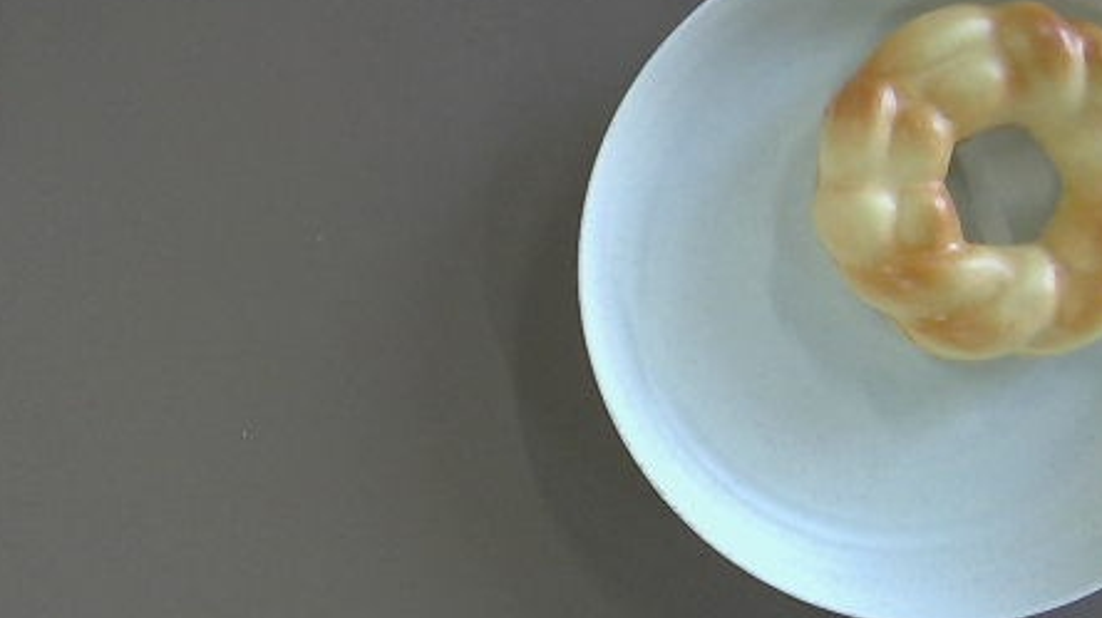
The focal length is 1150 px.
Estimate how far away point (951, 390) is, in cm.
34.2
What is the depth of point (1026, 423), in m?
0.340
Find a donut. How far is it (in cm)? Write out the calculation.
Location: (966, 70)
Edge pixels: (994, 6), (994, 356)
Apparent span = 356 - 6 = 350 px
True span ~ 9.8 cm
Depth = focal length * true span / apparent span = 1150 * 9.8 / 350 = 32.2 cm
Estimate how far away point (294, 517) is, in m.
0.353
